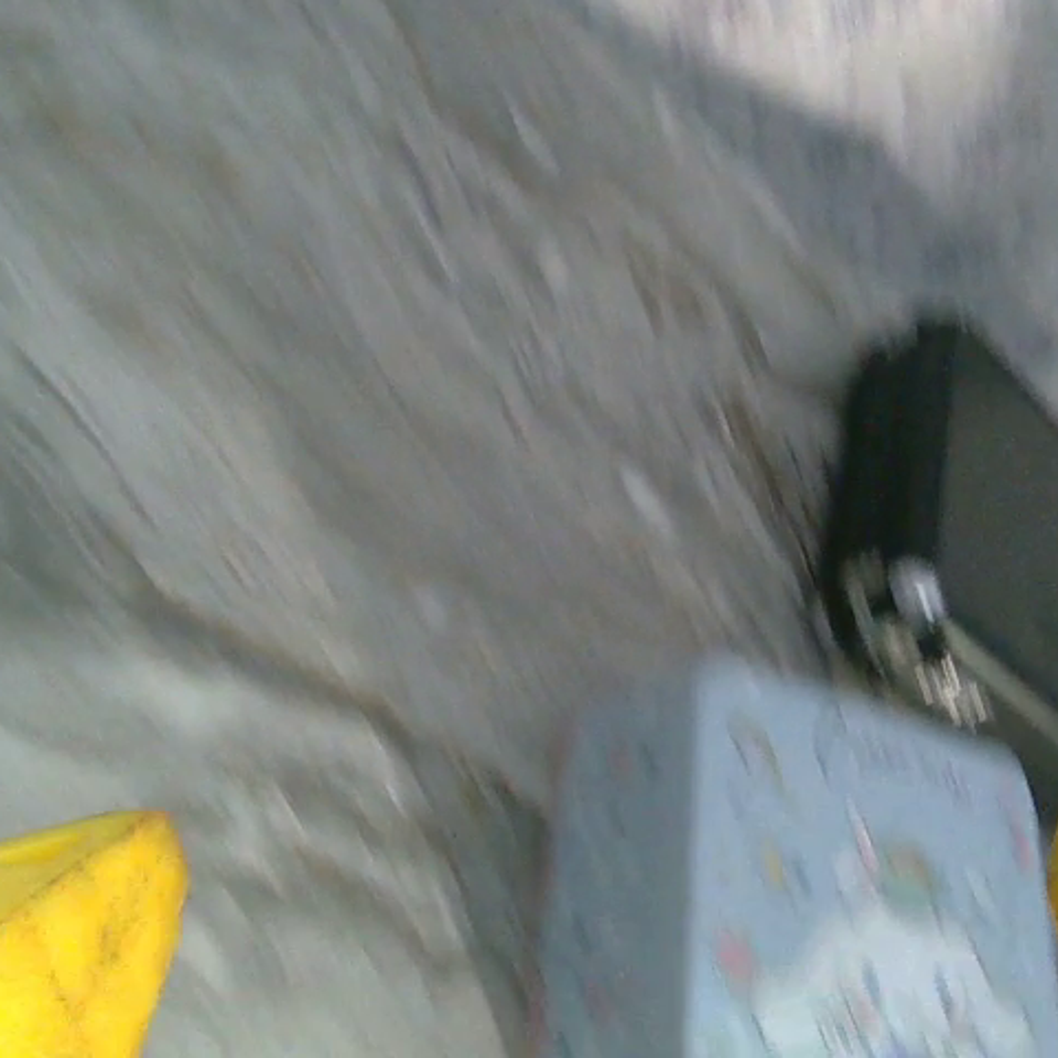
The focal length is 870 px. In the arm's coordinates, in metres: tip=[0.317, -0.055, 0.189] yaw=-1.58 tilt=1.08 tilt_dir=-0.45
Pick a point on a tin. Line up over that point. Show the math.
Tin: pixel (799, 882)
Going straight down, the gripper lands at: (189, 920)
Gap right in the picture ≈ 0.142 m
Gap up in the picture ≈ 0.011 m
Picture right, in the arm's axes = (cos(yaw), sin(yaw)) = (cos(-1.58), sin(-1.58)) = (-0.009, -1.000)
Picture up, in the arm's axes = (-sin(yaw), cos(yaw)) = (1.000, -0.009)
Move = gap right · picture right + gap up · picture up = 0.142 · (-0.009, -1.000) + 0.011 · (1.000, -0.009) = (0.010, -0.142) m
Target = tip + move = (0.317, -0.055) + (0.010, -0.142) = (0.327, -0.197) m
Length of the move = √(0.010² + (-0.142)²) = 0.142 m
Lined up before the move (within 0.02 m)? 0.142 ≥ 0.02, so no
